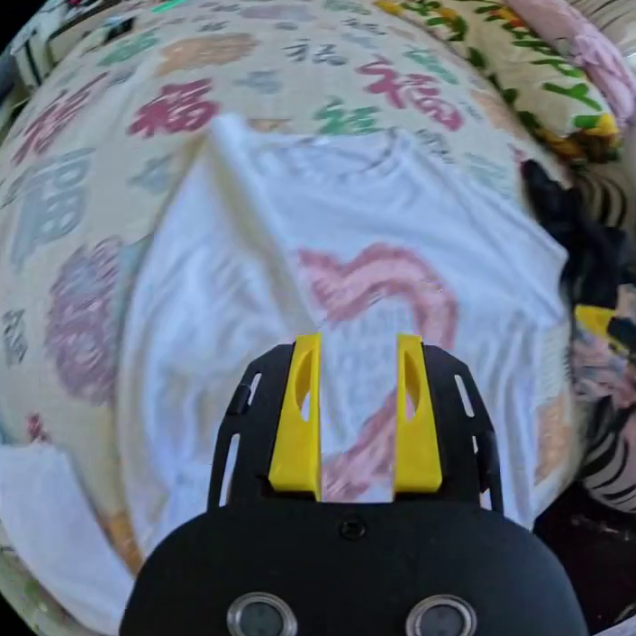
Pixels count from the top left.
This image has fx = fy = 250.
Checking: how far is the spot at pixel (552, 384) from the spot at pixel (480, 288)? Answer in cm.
30.4
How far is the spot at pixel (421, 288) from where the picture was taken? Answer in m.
0.318
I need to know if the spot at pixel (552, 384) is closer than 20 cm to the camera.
no
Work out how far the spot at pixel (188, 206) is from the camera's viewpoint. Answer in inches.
10.9
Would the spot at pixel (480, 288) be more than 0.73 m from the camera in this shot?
no
